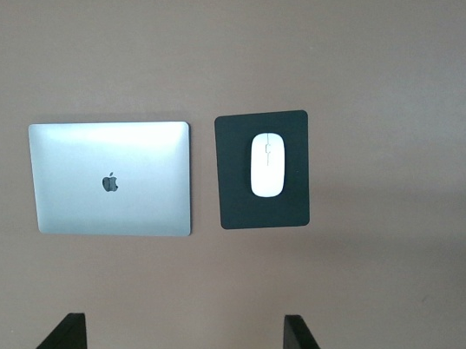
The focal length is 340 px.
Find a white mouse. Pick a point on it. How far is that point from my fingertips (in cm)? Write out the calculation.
Where the fingertips would meet: pixel (184, 332), depth ≈ 16.4 cm
White mouse: pixel (267, 145), depth ≈ 58.7 cm
Ahead = object depth - fingertip depth = 58.7 - 16.4 = 42.3 cm
Right of the fingertips ≈ 11.8 cm
Down from the fingertips ≈ -16.6 cm
Straight-line distance = √(ahead² + right² + down²) = √(42.3² + 11.8² + (-16.6)²) = 46.9 cm
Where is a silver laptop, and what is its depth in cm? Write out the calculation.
Location: (109, 179)
Edge pixels: (34, 181), (189, 178)
Span in pixels = √((189 - 34)² + (181 - 178)²) = 155 px
Physical span ≈ 30.6 cm
Depth = focal length · physical span / span in pixels = 340 · 30.6 / 155 = 67.1 cm
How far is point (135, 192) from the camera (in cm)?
63.5
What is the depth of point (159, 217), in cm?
64.1
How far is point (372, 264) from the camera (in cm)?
63.1
